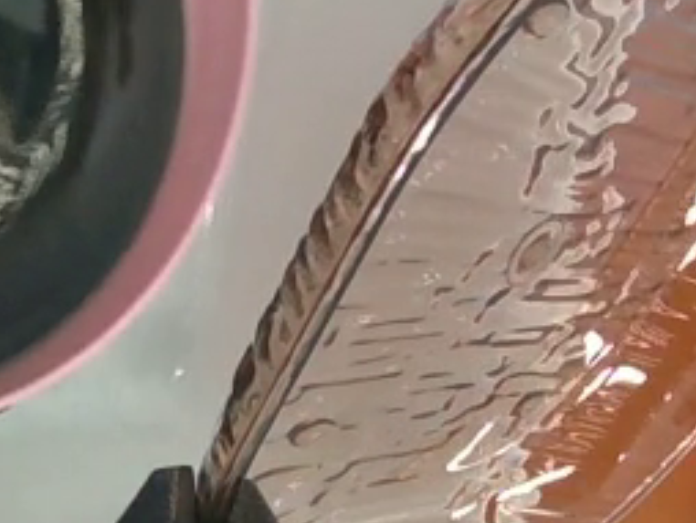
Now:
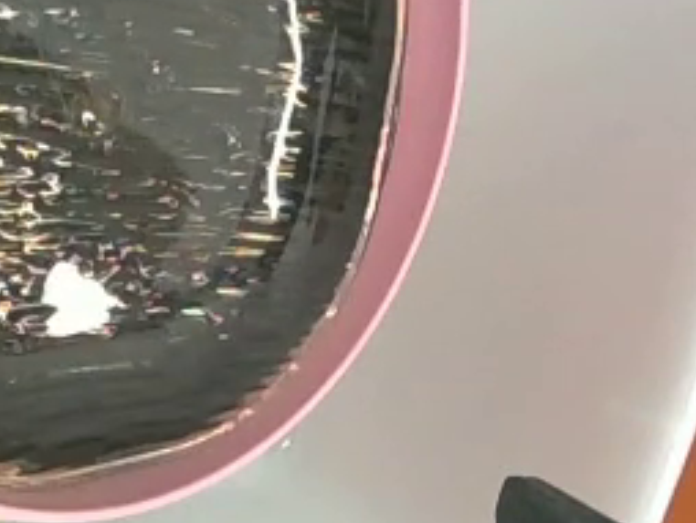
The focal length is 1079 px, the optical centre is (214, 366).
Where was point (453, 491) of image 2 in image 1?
hidden
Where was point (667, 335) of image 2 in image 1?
hidden
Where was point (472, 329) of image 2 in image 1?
hidden
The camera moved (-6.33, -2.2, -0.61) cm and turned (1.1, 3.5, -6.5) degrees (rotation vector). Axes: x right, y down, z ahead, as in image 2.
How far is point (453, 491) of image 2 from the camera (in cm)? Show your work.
Same point in image 1: hidden, so can't triangulate
Depth by eye ≈ 35.8 cm
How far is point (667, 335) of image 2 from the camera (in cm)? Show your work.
Same point in image 1: hidden, so can't triangulate
Depth by eye ≈ 32.5 cm
